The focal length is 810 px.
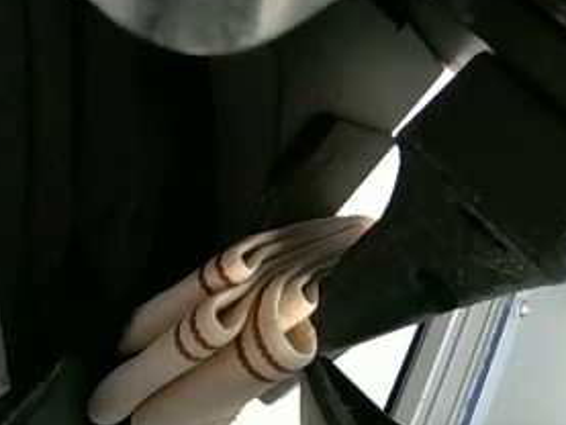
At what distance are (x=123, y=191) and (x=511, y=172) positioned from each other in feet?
0.298

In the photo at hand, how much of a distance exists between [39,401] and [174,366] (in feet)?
0.101

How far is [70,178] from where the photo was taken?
5.69 inches

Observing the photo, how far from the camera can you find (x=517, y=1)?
8.0 cm

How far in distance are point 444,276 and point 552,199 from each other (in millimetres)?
38

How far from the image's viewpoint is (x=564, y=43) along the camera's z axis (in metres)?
0.078

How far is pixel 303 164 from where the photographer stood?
5.45 inches

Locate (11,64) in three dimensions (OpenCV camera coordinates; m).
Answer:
(-0.044, -0.024, 0.130)

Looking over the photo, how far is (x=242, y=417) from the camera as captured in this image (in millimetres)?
219

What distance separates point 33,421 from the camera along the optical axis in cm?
10.2

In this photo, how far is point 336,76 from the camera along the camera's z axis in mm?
123

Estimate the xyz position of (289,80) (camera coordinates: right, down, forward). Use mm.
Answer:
(1, -18, 115)

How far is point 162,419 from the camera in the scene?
0.141 metres

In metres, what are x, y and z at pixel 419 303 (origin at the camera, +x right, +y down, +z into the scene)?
(0.021, 0.014, 0.125)

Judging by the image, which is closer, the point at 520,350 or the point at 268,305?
the point at 268,305

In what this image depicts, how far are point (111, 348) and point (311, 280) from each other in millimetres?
42

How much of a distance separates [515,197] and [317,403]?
0.164ft

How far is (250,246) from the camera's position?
0.143 metres

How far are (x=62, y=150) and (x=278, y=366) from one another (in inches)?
2.11
